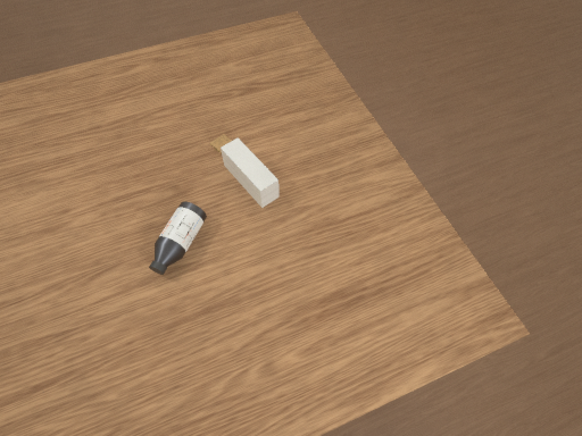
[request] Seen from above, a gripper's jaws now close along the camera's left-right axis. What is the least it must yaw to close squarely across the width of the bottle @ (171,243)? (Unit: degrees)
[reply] 21°
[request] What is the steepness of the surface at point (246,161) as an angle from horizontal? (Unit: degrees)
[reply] 0°
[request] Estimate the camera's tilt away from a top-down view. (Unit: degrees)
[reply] 31°
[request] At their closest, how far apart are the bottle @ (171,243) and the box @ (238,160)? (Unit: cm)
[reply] 10.8 cm
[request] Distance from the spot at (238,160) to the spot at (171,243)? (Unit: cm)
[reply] 22.3 cm
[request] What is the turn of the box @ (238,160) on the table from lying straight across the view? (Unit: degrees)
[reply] 52°
